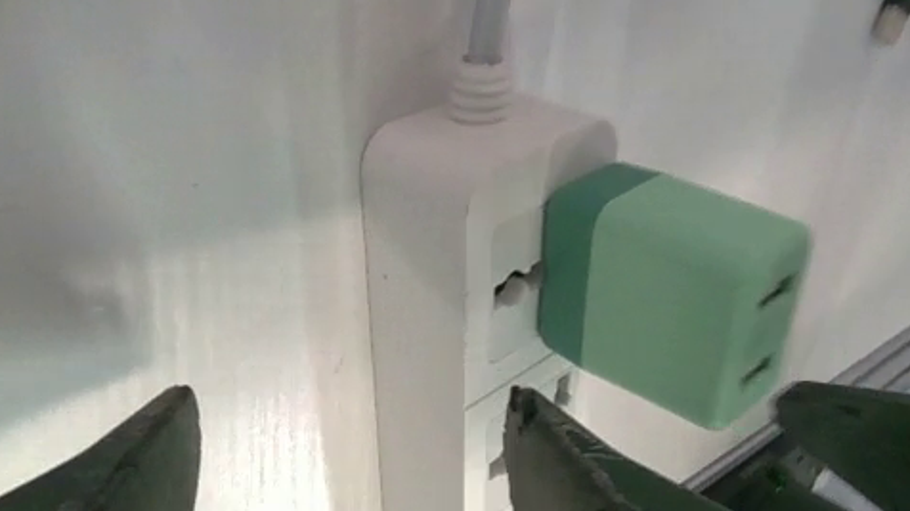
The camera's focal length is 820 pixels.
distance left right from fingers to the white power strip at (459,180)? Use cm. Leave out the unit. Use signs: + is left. -2.1
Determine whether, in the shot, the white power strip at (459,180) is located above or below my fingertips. above
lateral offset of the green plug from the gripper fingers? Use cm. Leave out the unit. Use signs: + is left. -6.0
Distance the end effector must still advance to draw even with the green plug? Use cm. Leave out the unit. 2.1
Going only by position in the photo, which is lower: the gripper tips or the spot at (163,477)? the spot at (163,477)
